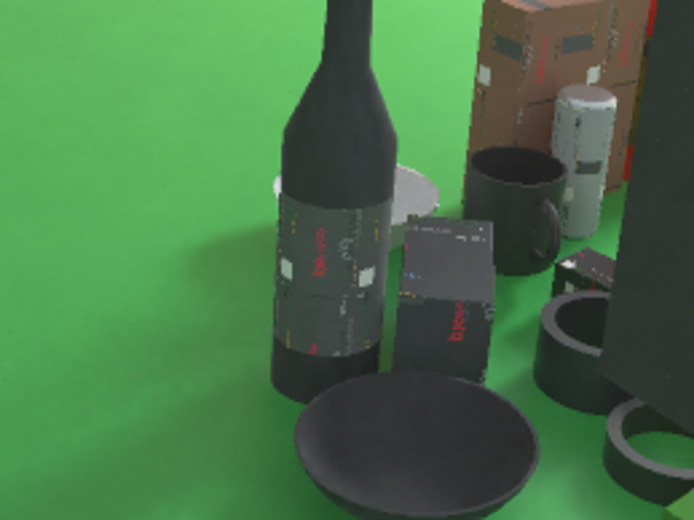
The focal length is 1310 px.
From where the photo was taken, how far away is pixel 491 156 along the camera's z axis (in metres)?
1.145

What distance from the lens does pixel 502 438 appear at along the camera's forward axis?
86.4 centimetres

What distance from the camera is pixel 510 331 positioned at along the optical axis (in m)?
1.030

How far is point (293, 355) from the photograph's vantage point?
0.916 metres

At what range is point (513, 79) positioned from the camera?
113.5 cm

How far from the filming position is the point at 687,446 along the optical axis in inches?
35.52

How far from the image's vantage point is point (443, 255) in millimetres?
963

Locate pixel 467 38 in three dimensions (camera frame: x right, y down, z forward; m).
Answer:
(0.156, -0.287, 1.689)

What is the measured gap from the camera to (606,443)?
34.33 inches

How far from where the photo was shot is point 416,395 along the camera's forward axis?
89.6 centimetres
